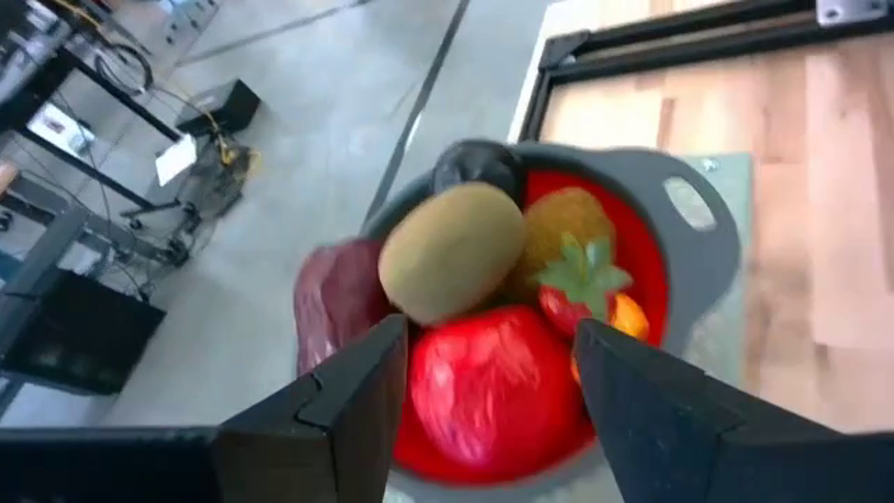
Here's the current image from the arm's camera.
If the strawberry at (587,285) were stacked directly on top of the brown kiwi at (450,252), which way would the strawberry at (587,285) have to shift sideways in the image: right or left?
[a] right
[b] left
[b]
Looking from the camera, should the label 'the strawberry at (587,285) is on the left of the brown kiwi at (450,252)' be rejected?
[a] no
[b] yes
[b]
